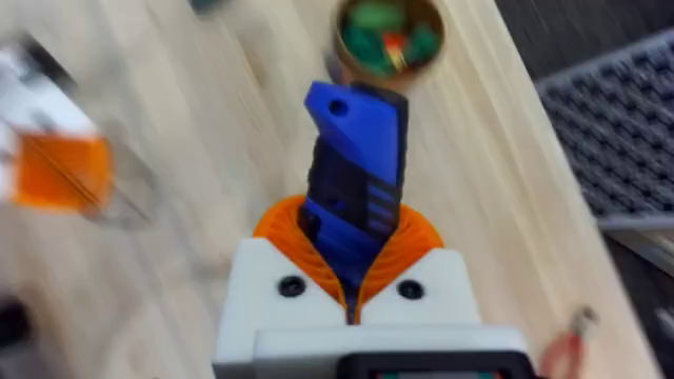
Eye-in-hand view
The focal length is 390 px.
Operator: In this image, which is closer: the point at (544, 67) or the point at (110, 230)? Answer in JSON.
Robot: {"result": "point at (110, 230)"}
Operator: For this image, determine the depth of the point at (466, 311). (Unit: cm) Answer in JSON.
Robot: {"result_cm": 11.6}
Operator: Can you tell how far the point at (378, 238) is from the camera in cm? Answer in JSON.
Robot: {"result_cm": 16.3}
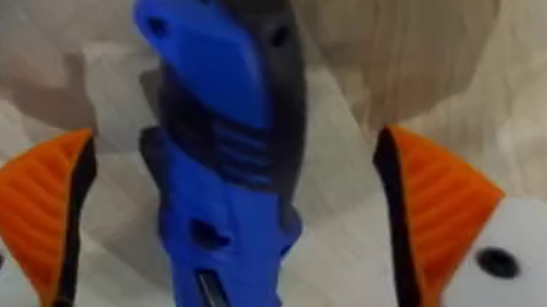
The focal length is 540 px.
Operator: In this image, which is closer: the point at (225, 295) or the screwdriver near (222, 149)? Answer in JSON.
Robot: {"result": "screwdriver near (222, 149)"}
Operator: For this image, determine the depth of the point at (458, 8). (Unit: cm) Answer in JSON.
Robot: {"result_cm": 18.3}
Operator: Can you tell how far the point at (212, 194) is from the camera in cm? Answer in JSON.
Robot: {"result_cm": 17.5}
